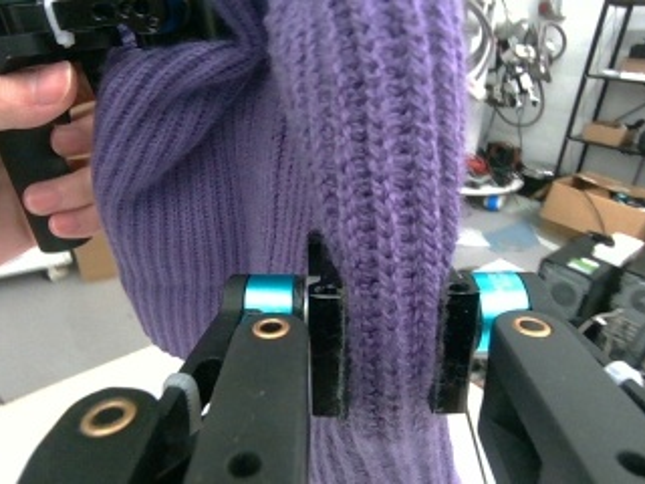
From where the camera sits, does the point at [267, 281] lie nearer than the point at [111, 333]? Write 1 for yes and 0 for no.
1
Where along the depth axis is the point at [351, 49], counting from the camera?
77 millimeters
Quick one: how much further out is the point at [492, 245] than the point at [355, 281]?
2230 millimeters
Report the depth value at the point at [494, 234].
2422 millimeters
